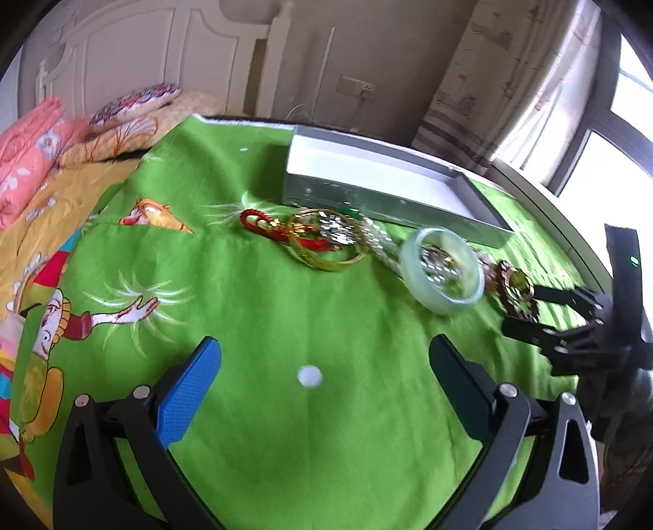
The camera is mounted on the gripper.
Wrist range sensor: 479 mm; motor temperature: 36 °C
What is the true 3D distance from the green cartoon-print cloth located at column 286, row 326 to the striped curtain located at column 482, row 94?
102.6 centimeters
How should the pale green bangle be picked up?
Gently, gripping its rim
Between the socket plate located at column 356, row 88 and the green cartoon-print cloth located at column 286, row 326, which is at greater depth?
the socket plate
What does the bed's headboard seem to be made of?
It seems to be made of white-painted wood.
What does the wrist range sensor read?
479 mm
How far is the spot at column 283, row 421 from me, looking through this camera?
10.5 centimeters
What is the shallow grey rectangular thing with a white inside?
An open tray or box lid
